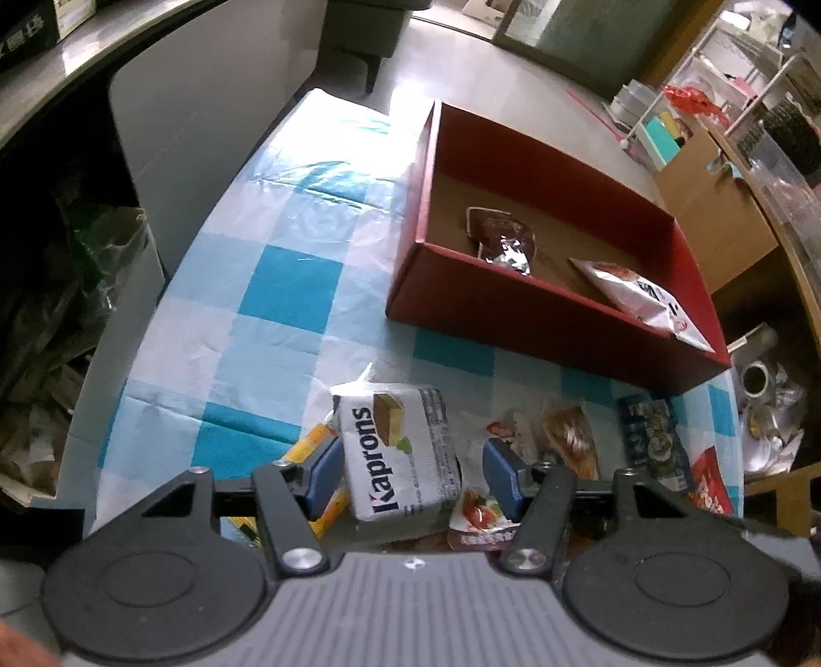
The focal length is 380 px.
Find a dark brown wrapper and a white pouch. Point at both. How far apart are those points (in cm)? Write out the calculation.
Dark brown wrapper: pixel (501, 238), depth ≈ 28.2 cm
White pouch: pixel (637, 297), depth ≈ 25.8 cm
Offset across the image ≈ 11.5 cm
Depth offset = 28.2 - 25.8 = 2.4 cm
Straight-line distance = sqrt(offset across the image^2 + depth offset^2) = sqrt(11.5^2 + 2.4^2) = 11.7 cm
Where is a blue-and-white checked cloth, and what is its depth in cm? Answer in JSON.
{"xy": [288, 287], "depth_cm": 22.7}
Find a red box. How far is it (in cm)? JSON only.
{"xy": [544, 313], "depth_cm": 21.4}
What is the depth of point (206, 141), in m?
0.329
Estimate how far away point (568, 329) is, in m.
0.225
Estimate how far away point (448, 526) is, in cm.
18.2
